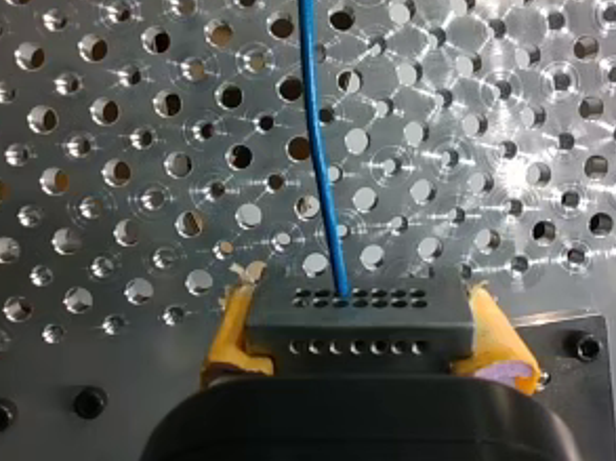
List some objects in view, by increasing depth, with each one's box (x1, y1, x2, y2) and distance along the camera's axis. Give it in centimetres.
1. black bolt: [74, 387, 107, 421], 21.5 cm
2. black bolt: [568, 333, 603, 362], 21.9 cm

